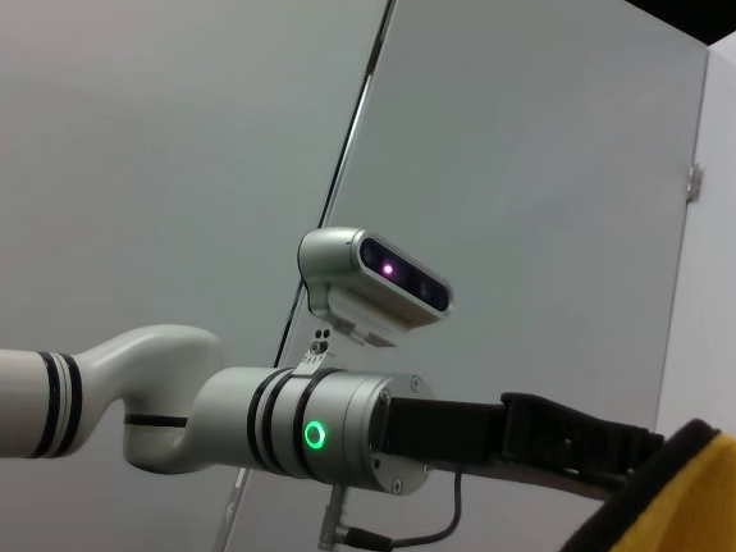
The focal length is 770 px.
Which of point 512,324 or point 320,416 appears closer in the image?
point 320,416

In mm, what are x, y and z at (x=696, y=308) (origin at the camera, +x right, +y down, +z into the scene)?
(352, 34, 836)

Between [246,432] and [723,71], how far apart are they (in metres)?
0.779

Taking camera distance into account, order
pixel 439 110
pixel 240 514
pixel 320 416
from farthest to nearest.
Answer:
pixel 439 110
pixel 240 514
pixel 320 416

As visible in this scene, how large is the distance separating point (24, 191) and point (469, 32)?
1.572ft

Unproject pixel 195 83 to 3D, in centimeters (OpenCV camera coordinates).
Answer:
(-16.4, -18.2, 74.0)

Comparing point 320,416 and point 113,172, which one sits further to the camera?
point 113,172

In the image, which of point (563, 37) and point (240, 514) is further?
point (563, 37)

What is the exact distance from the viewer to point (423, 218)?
0.784 meters

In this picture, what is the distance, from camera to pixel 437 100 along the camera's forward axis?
0.816m

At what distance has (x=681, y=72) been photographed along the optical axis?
939 mm

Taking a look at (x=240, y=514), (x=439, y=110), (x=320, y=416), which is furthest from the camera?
(x=439, y=110)

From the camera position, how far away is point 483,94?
0.836 m

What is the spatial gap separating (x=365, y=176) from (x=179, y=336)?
34.7cm

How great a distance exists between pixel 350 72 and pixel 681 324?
1.466 feet

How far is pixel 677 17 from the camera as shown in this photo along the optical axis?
3.331m

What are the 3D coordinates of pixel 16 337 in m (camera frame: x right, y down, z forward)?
(-0.291, 0.051, 0.646)

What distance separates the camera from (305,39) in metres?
0.783

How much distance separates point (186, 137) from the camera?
72.7 cm

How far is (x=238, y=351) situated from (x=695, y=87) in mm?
638

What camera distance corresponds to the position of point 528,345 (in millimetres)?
795

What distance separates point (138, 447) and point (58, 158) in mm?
333

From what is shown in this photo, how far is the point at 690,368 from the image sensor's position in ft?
2.672
